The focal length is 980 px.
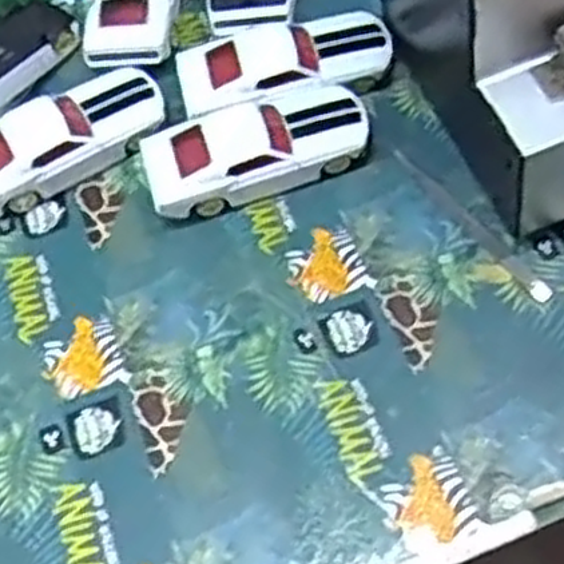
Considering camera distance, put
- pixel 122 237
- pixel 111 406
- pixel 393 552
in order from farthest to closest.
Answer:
pixel 122 237 → pixel 111 406 → pixel 393 552

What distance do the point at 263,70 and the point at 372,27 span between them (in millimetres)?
77

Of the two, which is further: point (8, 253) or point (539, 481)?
point (8, 253)

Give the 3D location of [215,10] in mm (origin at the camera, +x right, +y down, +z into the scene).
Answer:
(-41, -169, 609)

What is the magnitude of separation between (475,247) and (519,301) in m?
0.040

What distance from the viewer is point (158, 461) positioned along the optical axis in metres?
0.510

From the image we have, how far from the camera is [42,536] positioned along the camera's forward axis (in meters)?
0.500

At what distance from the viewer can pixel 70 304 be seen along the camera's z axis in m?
0.564

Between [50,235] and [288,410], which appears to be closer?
[288,410]

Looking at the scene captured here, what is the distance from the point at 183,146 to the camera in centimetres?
56.7

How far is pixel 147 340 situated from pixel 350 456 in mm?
131

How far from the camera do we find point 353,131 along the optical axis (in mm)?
561

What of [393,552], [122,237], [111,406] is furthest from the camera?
[122,237]

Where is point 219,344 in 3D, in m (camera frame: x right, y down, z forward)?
(-0.033, 0.033, 0.537)

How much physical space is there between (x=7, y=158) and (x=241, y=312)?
0.556 feet

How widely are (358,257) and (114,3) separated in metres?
0.239

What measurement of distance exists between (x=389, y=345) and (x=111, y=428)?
5.92 inches

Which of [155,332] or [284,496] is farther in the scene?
[155,332]

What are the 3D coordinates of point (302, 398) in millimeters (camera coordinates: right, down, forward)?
(11, 60, 512)

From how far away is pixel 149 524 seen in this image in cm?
49.4

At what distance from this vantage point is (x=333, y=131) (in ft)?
1.828

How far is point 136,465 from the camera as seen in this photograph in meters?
0.511

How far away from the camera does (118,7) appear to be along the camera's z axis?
2.077ft
